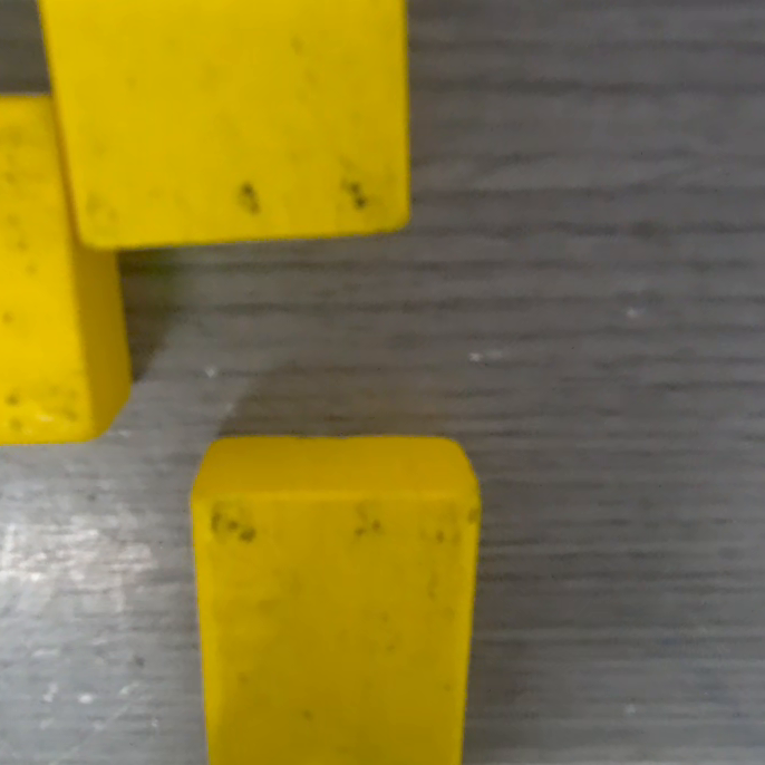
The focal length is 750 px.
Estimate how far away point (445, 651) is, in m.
0.078
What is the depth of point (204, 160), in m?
0.062
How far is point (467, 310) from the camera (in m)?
0.081
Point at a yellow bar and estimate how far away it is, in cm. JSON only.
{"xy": [332, 526], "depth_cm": 7.3}
